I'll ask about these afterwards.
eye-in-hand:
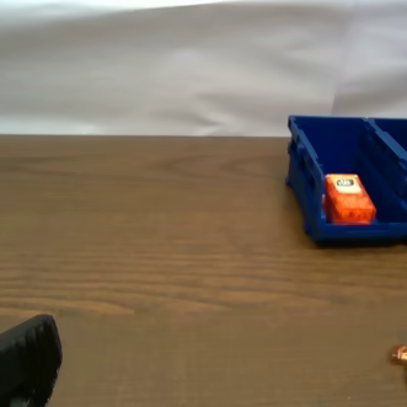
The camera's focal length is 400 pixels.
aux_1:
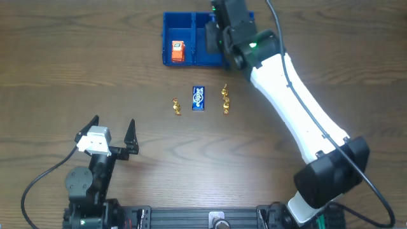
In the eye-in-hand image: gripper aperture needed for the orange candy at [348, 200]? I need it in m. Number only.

0.045

